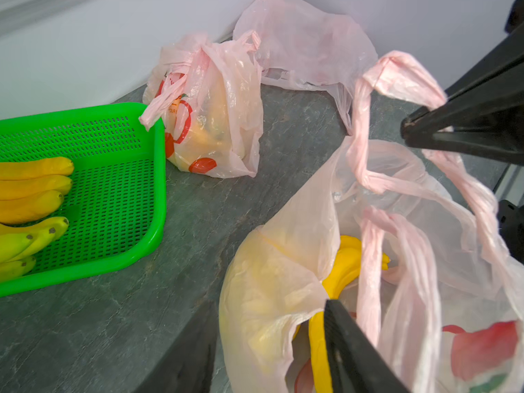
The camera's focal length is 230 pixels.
**Question:** I need the offset from my fingertips to the bag at (201, 93) along my own left/right, up/down and forward/back axes. Answer in cm. Answer in JSON. Use signs: + is left and up and forward.
**Answer:** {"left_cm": 10.4, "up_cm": 3.9, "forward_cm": 34.0}

**Question:** For alignment with the green basket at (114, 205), would you move the gripper left or right? Answer in JSON.
**Answer:** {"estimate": "left"}

**Question:** Is the long yellow banana at (8, 247) on the gripper's right or left side? Answer in JSON.
**Answer:** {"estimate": "left"}

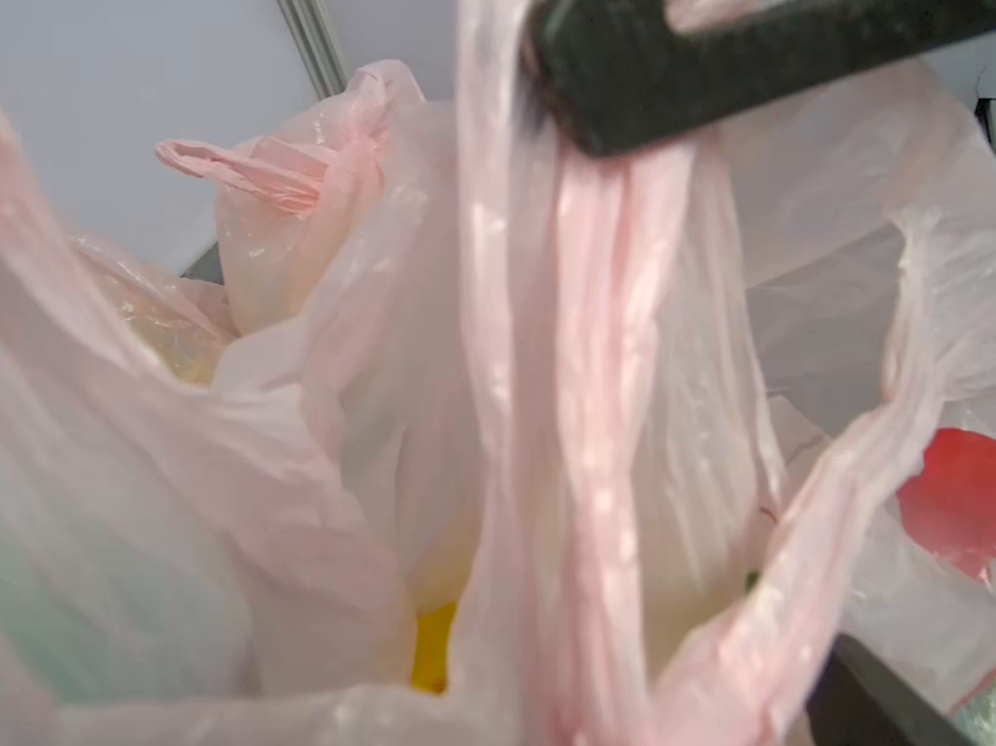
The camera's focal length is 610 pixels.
**Question:** For alignment with the plastic bag at (269, 737), would you move the gripper left or right? Answer in JSON.
**Answer:** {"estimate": "left"}

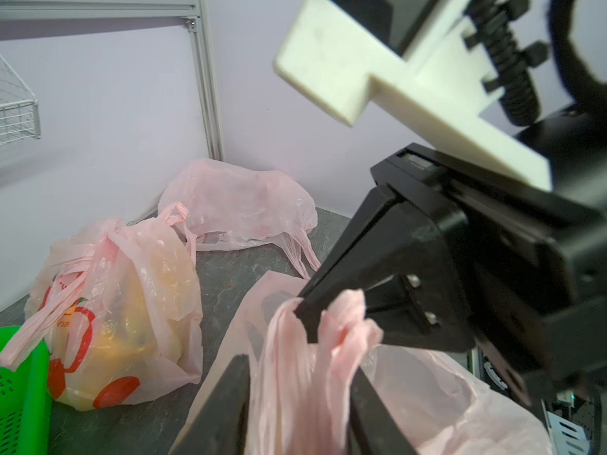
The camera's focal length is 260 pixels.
**Question:** For alignment with the bag at (113, 308), would you move the gripper left or right? Answer in JSON.
**Answer:** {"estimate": "left"}

